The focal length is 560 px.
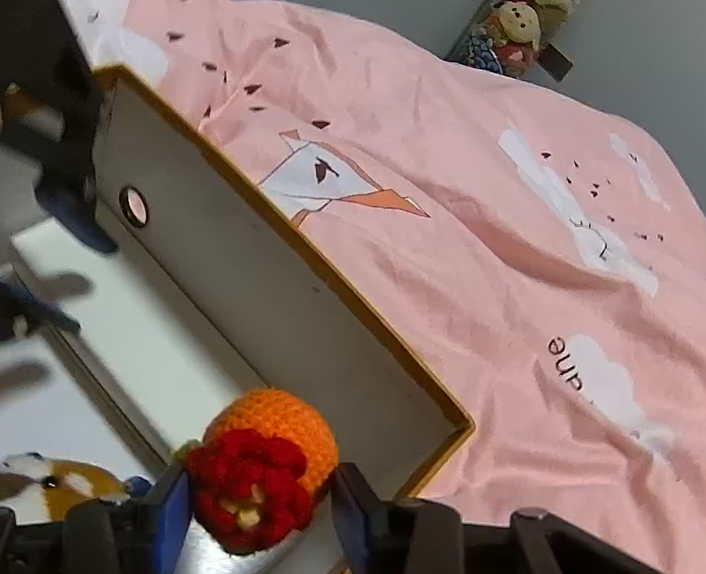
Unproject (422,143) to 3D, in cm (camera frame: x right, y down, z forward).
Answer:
(6.4, -12.8, 48.8)

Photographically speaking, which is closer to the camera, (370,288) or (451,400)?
(451,400)

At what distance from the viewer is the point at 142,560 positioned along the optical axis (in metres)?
0.086

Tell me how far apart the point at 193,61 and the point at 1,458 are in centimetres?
30.3

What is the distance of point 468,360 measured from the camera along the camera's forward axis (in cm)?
37.1

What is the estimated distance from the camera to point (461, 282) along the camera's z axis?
40.4 centimetres

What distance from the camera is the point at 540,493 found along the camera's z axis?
312mm

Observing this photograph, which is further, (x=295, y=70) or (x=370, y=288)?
(x=295, y=70)

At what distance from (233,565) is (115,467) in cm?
7.4

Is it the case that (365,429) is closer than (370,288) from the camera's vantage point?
Yes

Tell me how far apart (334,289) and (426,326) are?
0.540ft

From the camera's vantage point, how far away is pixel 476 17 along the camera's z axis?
75.98 inches

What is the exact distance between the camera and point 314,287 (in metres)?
0.220

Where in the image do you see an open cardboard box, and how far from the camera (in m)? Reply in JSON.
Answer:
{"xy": [297, 287], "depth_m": 0.226}

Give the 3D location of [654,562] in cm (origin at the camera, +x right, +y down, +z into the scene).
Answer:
(21.9, 18.0, 31.6)

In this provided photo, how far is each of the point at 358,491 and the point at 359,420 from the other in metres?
0.117

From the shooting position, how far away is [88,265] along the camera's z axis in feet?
0.874

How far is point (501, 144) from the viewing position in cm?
57.2

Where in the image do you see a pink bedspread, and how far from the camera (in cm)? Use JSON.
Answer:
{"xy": [536, 258], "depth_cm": 47.3}

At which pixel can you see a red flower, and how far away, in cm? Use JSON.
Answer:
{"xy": [266, 474], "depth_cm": 12.5}
